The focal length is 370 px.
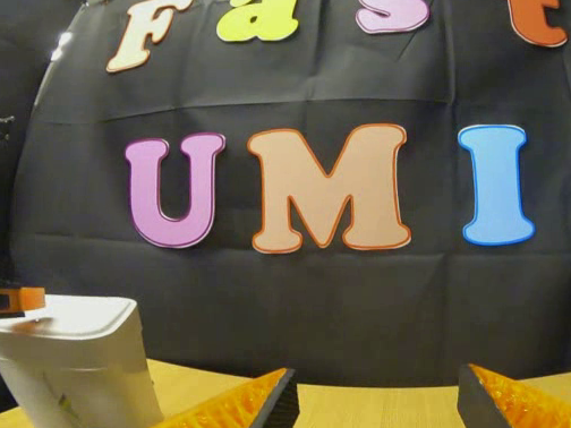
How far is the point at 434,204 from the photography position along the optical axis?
2.343 feet

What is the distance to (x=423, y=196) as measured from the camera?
723 millimetres

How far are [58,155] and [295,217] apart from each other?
0.82m

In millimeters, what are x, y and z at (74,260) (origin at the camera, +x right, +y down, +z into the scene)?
(-605, 130, 918)

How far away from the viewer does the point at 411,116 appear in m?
0.75

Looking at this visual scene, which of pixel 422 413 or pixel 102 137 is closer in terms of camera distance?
pixel 422 413

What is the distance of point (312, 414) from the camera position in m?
0.57

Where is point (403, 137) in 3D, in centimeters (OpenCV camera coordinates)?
(24.4, -18.9, 74.8)

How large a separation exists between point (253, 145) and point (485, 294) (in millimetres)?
627

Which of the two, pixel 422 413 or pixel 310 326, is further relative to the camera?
pixel 310 326

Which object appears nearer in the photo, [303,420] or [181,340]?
[303,420]

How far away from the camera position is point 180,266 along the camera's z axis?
86.1 centimetres

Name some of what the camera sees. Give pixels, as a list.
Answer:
- white bin (81,368)

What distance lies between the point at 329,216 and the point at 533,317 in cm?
50.2

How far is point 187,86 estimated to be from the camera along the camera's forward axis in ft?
3.04

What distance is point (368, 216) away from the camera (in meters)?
0.75

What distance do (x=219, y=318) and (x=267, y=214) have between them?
29.2 cm

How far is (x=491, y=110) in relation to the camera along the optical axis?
704mm
